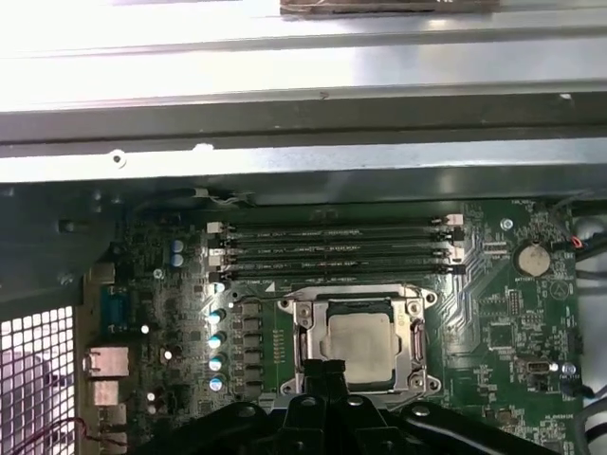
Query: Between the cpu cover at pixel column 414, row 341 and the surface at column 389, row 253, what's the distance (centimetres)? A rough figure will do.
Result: 6 centimetres
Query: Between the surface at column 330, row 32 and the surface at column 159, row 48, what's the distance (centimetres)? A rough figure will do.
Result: 13 centimetres
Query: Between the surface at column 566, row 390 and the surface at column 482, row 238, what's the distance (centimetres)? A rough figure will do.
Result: 11 centimetres
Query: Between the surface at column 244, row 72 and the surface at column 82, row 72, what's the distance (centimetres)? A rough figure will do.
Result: 12 centimetres
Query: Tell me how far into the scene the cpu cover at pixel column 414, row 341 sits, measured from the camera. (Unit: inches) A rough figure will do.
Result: 9 inches
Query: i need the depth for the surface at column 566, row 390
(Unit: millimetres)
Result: 238 millimetres
